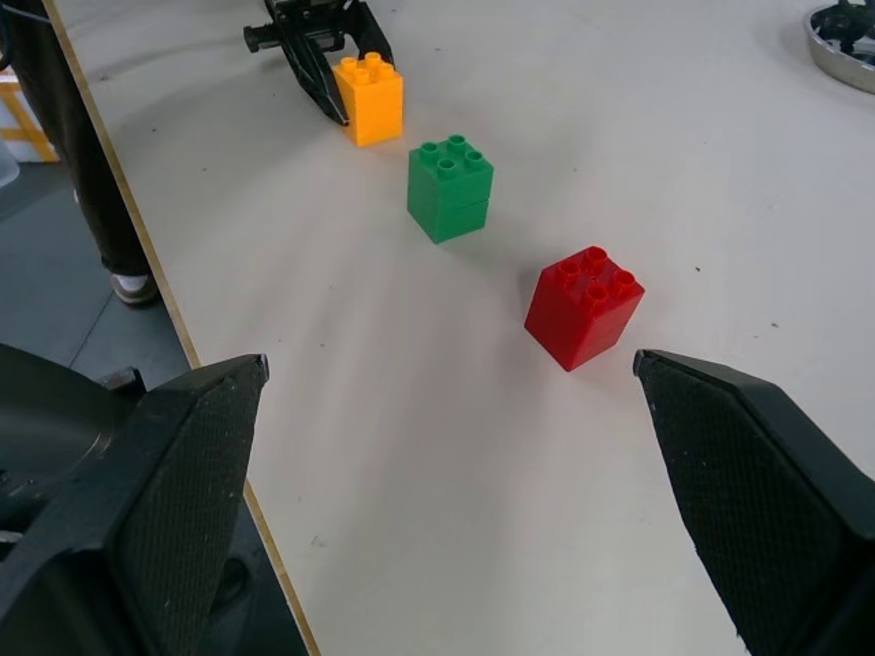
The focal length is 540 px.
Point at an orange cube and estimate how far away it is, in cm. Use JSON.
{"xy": [369, 82], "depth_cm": 30.6}
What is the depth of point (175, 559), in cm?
6.5
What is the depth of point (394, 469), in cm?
20.3
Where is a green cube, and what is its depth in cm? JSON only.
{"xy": [447, 171], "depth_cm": 25.2}
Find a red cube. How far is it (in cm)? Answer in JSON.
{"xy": [584, 301], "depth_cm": 20.9}
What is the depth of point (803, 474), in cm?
6.2
